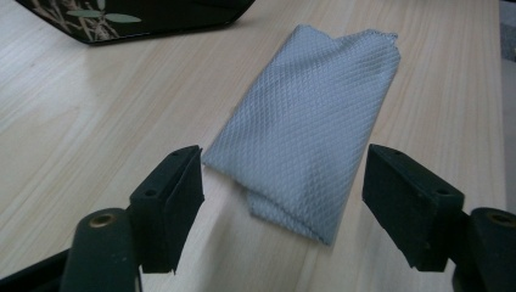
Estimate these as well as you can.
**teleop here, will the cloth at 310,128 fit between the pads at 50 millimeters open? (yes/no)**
no

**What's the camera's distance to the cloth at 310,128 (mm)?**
143 millimeters

